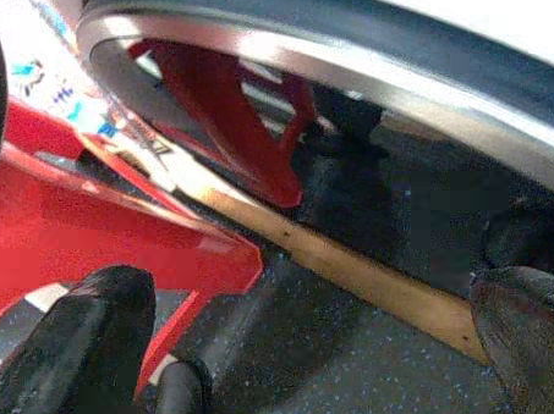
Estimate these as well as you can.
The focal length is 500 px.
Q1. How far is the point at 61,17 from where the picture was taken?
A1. 12.3 in

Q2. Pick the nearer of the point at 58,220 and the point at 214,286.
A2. The point at 58,220

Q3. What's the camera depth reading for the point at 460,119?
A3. 6.3 in

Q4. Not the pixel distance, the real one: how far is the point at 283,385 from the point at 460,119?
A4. 21.9 in

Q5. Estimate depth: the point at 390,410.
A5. 24.2 in

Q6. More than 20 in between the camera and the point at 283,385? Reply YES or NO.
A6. YES

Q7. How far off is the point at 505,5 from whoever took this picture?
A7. 5.4 in

